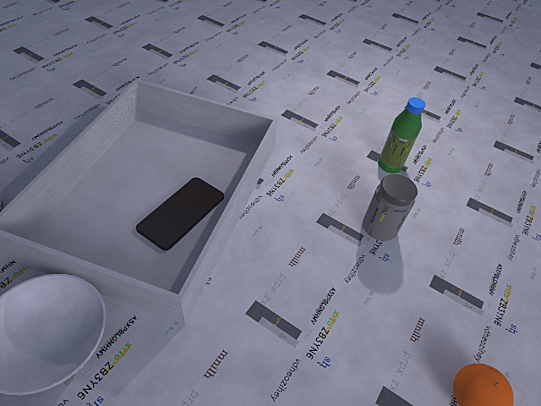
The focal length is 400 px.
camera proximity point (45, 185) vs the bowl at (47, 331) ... The bowl at (47, 331).
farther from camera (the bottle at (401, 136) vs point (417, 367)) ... The bottle at (401, 136).
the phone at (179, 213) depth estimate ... 26.9 in.
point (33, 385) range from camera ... 19.4 in.
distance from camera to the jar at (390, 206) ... 24.7 in.
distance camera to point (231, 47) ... 41.5 in.
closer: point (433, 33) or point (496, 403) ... Point (496, 403).
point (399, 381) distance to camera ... 21.6 in.
